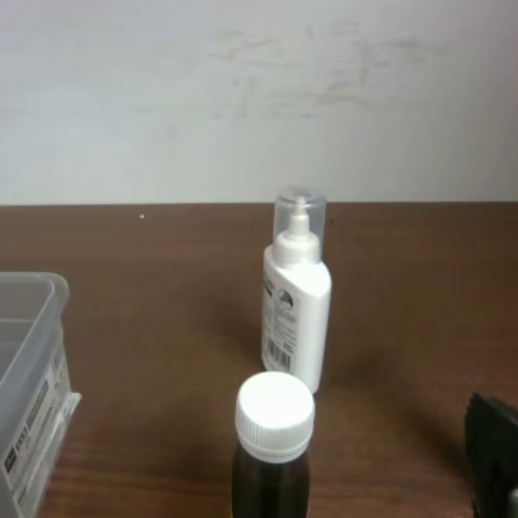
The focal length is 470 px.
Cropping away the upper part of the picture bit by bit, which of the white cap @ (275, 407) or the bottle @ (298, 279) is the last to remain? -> the white cap
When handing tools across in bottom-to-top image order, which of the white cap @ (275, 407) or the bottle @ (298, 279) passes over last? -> the bottle
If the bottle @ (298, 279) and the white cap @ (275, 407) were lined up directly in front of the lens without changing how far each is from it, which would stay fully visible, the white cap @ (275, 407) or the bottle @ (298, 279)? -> the white cap
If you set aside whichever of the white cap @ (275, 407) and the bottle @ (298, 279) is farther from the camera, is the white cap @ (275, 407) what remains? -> yes
